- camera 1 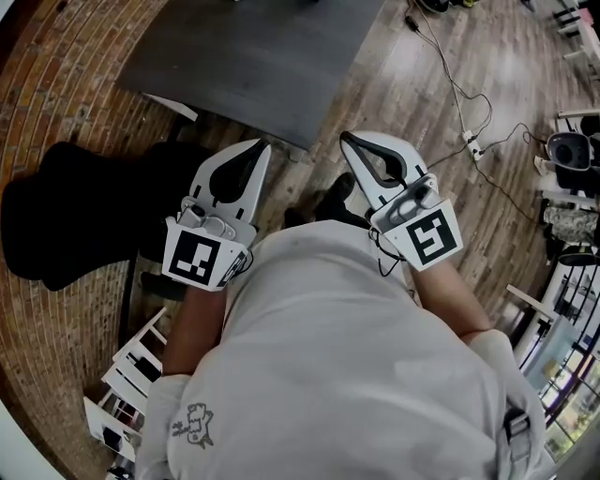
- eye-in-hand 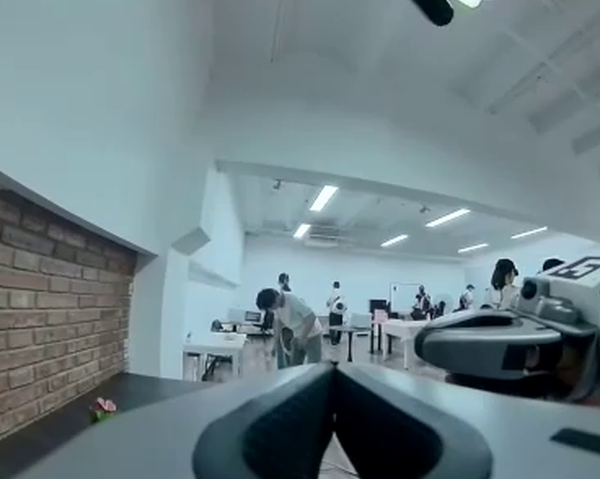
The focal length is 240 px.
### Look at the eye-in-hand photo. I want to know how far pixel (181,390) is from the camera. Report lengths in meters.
Approximately 1.05 m

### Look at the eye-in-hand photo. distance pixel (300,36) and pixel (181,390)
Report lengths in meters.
Approximately 2.68 m

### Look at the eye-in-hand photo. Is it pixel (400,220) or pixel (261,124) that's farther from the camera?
Pixel (400,220)

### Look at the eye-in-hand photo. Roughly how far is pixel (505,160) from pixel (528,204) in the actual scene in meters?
Approximately 0.59 m

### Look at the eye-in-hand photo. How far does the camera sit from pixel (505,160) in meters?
Approximately 2.18 m

